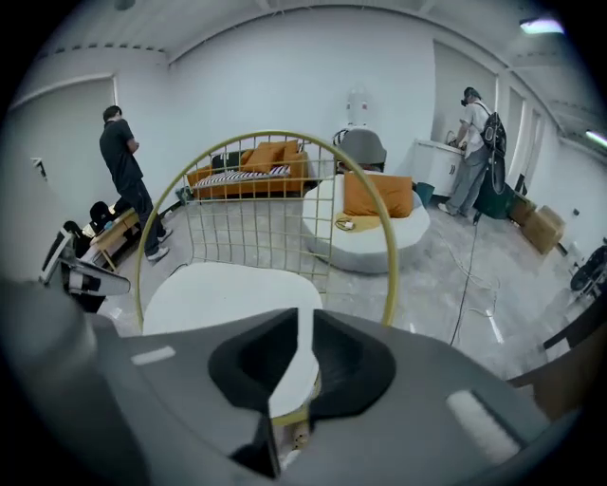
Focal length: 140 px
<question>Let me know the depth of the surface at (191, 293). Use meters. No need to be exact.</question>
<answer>Approx. 0.3 metres</answer>
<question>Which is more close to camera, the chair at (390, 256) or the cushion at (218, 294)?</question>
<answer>The chair</answer>
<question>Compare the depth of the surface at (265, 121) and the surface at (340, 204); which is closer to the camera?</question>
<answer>The surface at (340, 204)</answer>
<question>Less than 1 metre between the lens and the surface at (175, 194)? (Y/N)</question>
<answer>N</answer>
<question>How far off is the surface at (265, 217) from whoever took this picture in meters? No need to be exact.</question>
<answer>Approx. 1.5 metres</answer>
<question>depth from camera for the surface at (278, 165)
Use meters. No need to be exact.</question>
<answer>Approx. 1.7 metres</answer>
